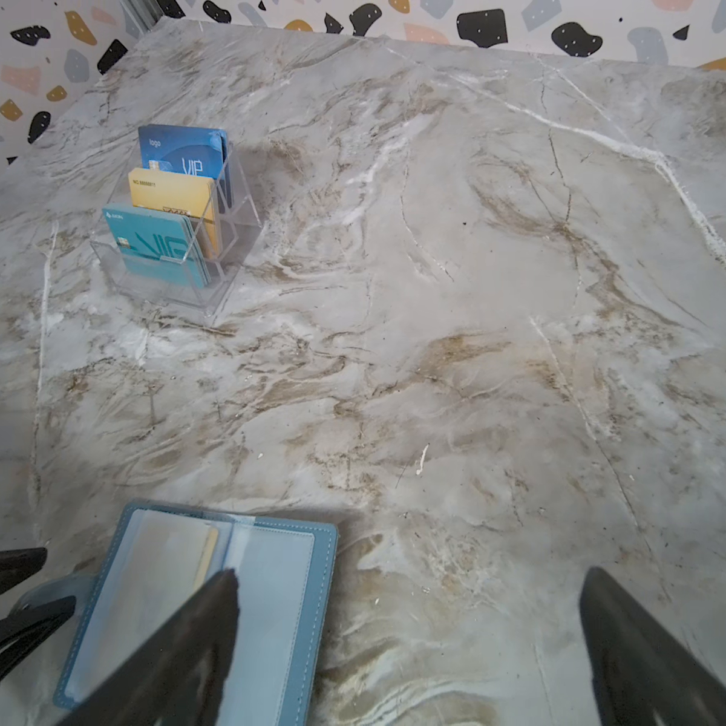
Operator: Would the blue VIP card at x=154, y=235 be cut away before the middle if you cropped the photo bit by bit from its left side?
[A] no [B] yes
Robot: B
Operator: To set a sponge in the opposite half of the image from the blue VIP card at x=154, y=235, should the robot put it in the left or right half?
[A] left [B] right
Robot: B
